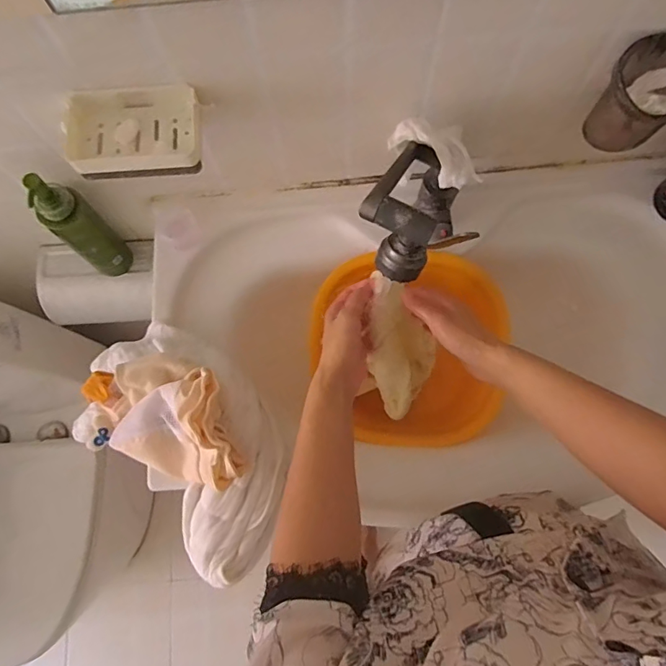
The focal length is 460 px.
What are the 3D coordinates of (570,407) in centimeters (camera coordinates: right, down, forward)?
(21.2, 6.7, 41.4)

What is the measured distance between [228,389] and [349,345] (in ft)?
0.595

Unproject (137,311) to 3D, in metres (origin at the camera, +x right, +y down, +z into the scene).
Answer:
(-0.357, -0.039, 0.848)

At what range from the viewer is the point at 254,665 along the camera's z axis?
30.8cm

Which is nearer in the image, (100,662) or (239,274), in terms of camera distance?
(239,274)

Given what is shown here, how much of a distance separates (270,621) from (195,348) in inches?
14.42

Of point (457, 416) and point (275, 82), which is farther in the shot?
point (457, 416)

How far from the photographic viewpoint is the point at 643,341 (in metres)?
0.683

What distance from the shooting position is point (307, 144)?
613mm

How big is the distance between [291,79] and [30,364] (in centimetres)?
71.4

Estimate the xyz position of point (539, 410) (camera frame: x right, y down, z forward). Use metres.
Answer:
(0.193, 0.072, 0.433)

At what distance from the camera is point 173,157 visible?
0.486 metres

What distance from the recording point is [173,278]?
2.229ft

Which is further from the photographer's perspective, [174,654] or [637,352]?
[174,654]

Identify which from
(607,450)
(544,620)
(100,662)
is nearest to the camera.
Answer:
(544,620)

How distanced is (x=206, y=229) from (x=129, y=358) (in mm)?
223

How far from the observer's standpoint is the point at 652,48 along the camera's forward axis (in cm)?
47.9

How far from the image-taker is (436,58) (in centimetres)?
48.5

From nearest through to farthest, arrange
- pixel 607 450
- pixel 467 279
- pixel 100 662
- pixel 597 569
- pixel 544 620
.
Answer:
pixel 544 620 → pixel 597 569 → pixel 607 450 → pixel 467 279 → pixel 100 662

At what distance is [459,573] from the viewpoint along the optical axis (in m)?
0.386

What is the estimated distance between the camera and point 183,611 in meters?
1.429

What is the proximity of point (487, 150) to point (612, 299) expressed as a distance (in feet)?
0.962

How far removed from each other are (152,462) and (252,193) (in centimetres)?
40.3
